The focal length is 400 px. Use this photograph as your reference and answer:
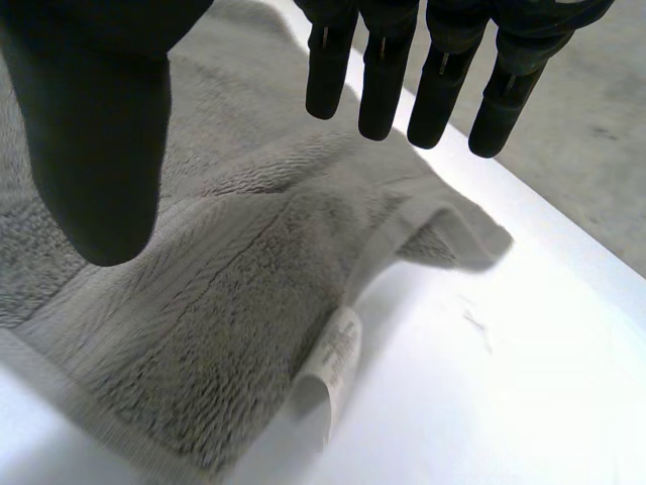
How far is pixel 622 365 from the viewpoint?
12.71 inches

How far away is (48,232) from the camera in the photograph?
6.75 inches

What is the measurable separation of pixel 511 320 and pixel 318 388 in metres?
0.181

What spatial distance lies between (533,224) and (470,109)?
214 millimetres

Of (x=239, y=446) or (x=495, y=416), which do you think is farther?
(x=495, y=416)

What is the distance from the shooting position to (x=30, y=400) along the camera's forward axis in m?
0.131

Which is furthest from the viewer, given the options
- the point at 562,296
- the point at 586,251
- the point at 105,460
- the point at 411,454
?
the point at 586,251

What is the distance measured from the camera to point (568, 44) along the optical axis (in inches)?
19.60

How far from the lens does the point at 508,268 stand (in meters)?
0.350

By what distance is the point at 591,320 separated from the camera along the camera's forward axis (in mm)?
356

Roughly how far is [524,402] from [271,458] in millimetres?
165

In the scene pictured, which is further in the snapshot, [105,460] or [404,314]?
[404,314]

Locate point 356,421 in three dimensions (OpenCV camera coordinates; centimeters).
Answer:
(1.7, 8.1, 17.6)

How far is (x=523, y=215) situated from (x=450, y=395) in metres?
0.331

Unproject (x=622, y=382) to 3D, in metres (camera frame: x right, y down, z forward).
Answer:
(0.234, 0.111, 0.304)

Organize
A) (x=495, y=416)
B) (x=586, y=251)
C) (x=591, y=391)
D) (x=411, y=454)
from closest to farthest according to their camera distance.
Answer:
(x=411, y=454) < (x=495, y=416) < (x=591, y=391) < (x=586, y=251)

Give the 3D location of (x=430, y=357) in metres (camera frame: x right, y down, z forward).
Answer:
(0.063, 0.067, 0.226)

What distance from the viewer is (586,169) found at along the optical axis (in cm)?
53.2

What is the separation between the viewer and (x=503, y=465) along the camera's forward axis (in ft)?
0.644

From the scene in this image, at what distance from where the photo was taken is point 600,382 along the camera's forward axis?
29.0 centimetres

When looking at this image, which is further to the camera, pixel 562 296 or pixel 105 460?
pixel 562 296

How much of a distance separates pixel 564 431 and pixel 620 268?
15.01 inches

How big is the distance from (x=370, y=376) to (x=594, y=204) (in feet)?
1.662
